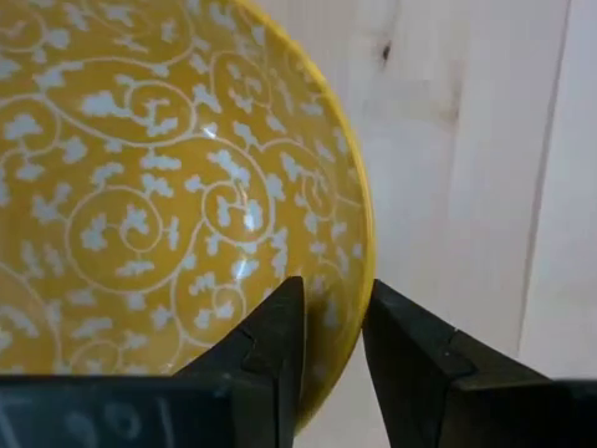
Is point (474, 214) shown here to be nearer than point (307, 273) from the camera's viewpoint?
No

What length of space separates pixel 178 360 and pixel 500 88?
6.25 inches

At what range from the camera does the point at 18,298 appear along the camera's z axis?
0.13 metres

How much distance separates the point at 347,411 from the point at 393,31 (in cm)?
14.3

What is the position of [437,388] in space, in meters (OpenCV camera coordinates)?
(0.022, 0.026, 0.063)

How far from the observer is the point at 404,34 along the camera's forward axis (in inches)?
5.90

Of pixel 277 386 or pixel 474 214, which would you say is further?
pixel 474 214

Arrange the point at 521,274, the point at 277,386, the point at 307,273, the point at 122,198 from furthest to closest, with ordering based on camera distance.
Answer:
the point at 521,274, the point at 122,198, the point at 307,273, the point at 277,386

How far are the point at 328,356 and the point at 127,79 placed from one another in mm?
106

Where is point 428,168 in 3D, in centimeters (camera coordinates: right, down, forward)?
(4.9, -2.1, 15.5)

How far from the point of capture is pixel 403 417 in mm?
77

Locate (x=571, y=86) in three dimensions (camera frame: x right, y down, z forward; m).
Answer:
(0.112, -0.056, 0.166)

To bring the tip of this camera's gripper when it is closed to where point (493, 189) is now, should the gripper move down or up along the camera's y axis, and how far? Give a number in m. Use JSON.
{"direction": "up", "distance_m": 0.033}

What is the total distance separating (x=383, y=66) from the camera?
0.488ft

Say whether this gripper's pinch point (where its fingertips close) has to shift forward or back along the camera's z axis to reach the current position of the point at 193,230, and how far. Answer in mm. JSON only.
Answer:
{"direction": "forward", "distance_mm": 37}

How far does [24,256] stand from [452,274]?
0.507 feet

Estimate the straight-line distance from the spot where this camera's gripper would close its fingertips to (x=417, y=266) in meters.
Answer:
0.06

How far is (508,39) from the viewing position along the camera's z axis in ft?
0.52

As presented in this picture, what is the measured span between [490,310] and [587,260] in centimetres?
5.1

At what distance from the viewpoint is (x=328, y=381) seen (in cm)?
8.8

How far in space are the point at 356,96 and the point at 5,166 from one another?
0.393 feet

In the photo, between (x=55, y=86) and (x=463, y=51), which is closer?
(x=55, y=86)

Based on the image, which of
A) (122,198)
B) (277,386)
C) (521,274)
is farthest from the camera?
(521,274)

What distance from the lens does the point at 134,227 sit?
143 mm

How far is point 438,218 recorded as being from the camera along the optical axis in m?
0.16

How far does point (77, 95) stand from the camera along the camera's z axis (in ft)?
0.43

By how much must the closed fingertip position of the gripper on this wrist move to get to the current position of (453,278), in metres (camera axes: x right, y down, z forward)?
(0.051, 0.002, 0.051)
